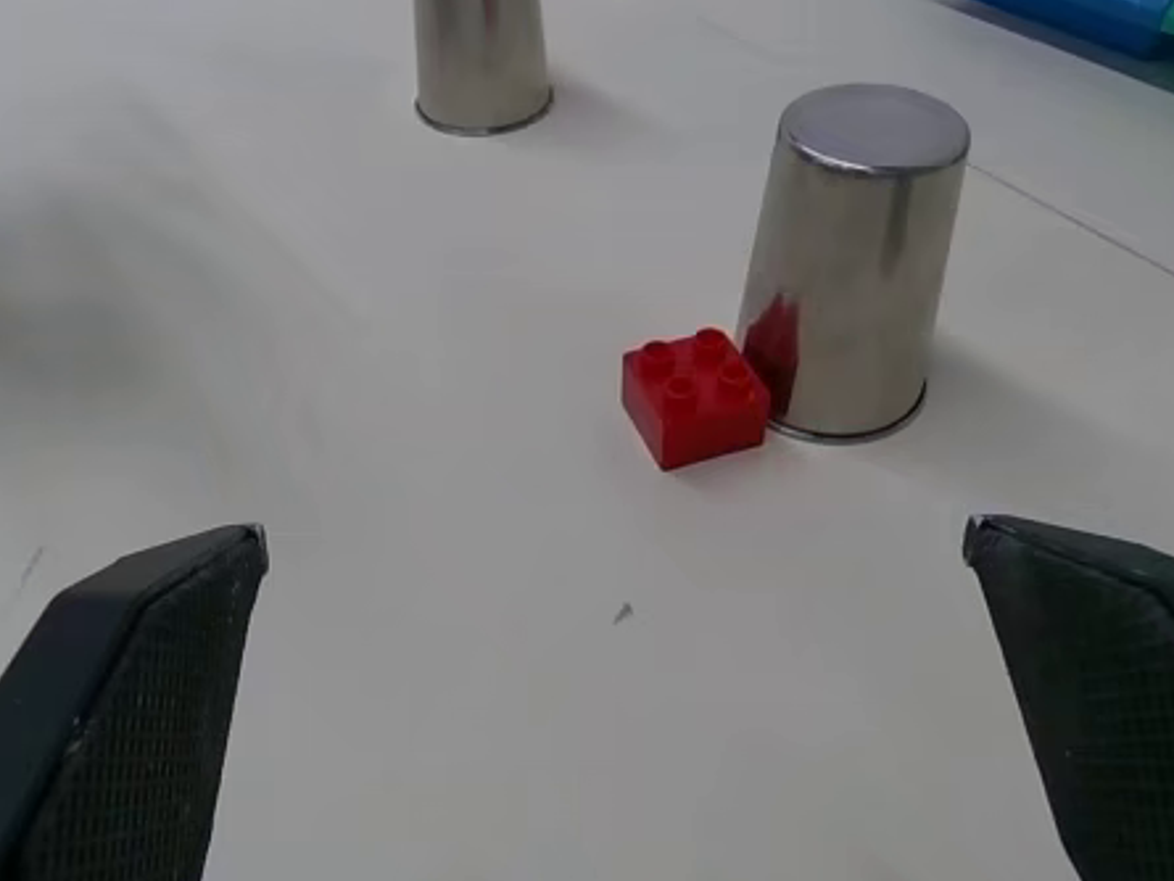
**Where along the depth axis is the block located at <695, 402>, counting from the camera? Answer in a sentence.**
The depth of the block located at <695, 402> is 26.7 centimeters.

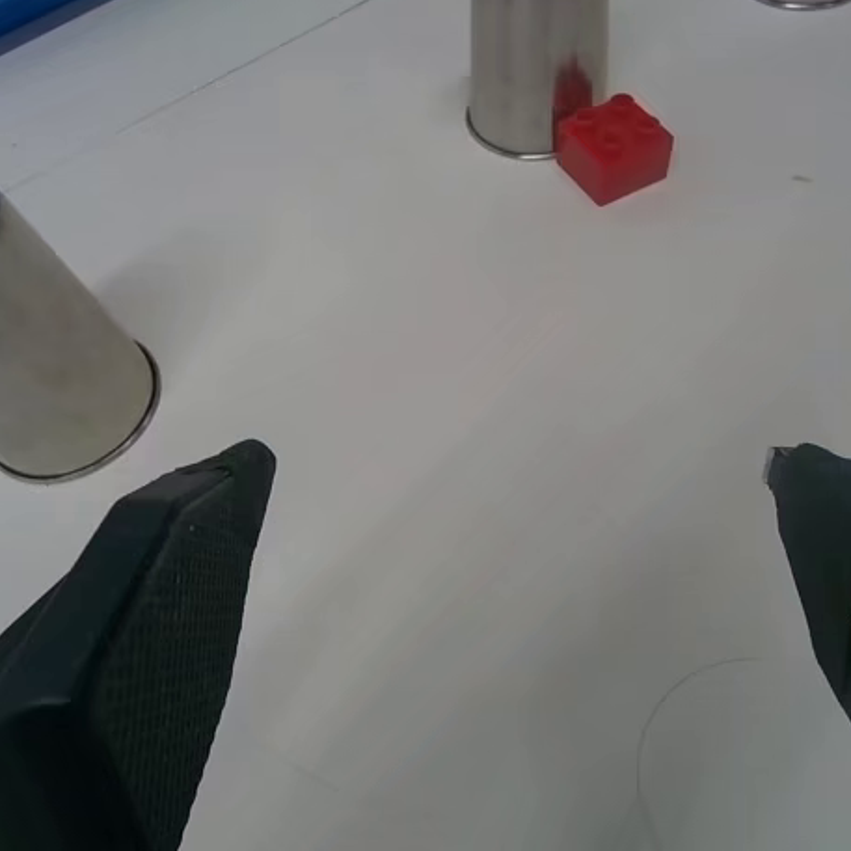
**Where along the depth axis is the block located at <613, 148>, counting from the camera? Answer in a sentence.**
The depth of the block located at <613, 148> is 27.2 centimeters.

